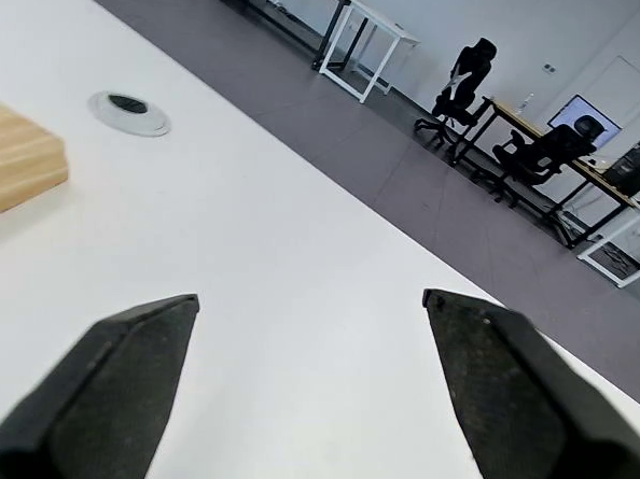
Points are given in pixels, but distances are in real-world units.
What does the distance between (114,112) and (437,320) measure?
0.282m

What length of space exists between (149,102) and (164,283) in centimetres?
18.7

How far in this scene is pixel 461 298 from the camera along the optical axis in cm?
8.4

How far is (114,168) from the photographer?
8.73 inches

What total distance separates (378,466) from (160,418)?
0.421 feet

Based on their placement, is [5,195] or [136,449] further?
[5,195]

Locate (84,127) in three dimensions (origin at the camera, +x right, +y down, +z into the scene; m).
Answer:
(-0.163, -0.077, 0.235)

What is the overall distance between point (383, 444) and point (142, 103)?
309 mm

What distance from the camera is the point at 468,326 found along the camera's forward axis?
0.244 feet

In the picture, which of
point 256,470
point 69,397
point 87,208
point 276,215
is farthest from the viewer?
point 276,215

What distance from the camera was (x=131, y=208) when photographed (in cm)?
20.6

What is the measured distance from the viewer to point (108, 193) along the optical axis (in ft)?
0.673

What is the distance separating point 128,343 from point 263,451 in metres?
0.106

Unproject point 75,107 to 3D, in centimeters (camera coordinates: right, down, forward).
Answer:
(-17.6, -9.6, 24.5)

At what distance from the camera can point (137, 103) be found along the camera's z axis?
28.0cm

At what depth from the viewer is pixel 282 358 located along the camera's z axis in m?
0.177

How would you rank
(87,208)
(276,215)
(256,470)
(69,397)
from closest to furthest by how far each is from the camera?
(69,397)
(256,470)
(87,208)
(276,215)

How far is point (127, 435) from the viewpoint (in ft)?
0.206

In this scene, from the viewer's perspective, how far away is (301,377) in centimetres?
17.4

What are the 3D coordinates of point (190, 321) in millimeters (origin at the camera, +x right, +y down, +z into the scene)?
(-37, 24, 93)

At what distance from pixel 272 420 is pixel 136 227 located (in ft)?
0.445

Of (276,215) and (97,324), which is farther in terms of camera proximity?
(276,215)
